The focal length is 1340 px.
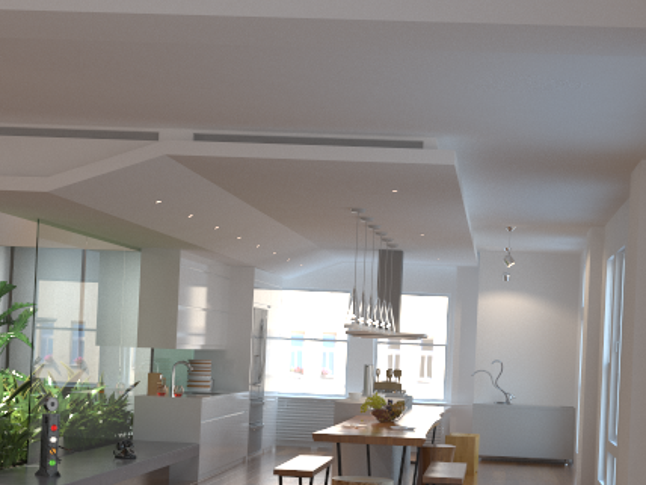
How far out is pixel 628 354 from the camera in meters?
9.00

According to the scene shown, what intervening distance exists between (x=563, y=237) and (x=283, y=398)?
5.13m

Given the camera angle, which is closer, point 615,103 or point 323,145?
point 615,103

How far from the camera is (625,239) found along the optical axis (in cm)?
1101

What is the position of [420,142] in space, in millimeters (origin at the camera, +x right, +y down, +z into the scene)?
(612, -621, 8424)

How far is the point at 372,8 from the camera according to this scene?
16.9 feet

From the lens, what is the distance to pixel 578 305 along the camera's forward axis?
1712 cm

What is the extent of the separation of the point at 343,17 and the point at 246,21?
15.6 inches

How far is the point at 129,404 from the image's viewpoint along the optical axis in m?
13.1

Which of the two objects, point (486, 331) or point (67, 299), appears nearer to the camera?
point (67, 299)

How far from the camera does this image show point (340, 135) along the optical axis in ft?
27.7

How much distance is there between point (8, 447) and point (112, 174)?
252 centimetres

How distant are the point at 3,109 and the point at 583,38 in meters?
4.16

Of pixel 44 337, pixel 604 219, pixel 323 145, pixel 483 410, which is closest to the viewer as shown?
pixel 323 145

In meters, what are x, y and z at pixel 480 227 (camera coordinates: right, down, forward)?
(1.67, -0.16, 14.14)

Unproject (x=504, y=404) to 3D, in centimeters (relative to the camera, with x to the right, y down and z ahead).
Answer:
(233, 207, 1700)

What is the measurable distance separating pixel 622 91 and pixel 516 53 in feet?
3.06

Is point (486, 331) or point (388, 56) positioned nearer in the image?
point (388, 56)

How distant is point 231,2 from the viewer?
5.23 metres

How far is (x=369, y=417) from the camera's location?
1290 cm

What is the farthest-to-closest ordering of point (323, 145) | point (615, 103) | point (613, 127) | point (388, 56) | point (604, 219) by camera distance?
point (604, 219) > point (323, 145) > point (613, 127) > point (615, 103) > point (388, 56)

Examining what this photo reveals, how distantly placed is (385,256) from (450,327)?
284 centimetres

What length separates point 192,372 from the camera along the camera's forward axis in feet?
49.1
